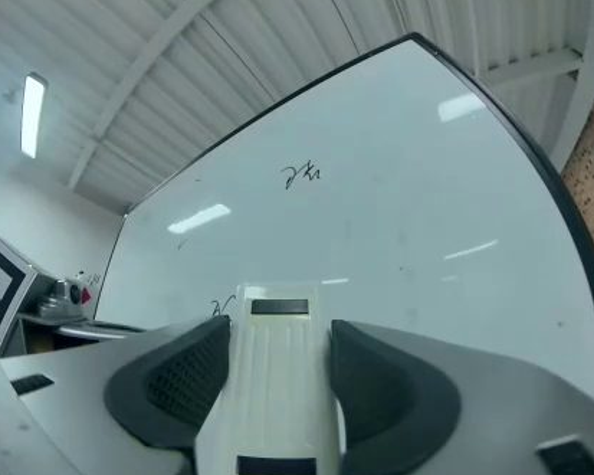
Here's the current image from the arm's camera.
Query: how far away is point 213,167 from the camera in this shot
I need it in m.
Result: Roughly 0.478 m from the viewpoint.
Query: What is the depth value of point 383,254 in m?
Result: I'd say 0.206 m.
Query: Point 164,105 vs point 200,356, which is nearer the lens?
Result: Point 200,356.
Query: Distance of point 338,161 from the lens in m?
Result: The camera is 0.278 m from point 338,161.
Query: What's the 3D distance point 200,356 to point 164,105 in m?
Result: It comes to 2.055 m.
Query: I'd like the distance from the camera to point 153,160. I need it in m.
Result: 1.984 m.
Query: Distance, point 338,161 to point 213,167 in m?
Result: Around 0.331 m, point to point.
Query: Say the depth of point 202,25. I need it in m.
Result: About 0.920 m from the camera.
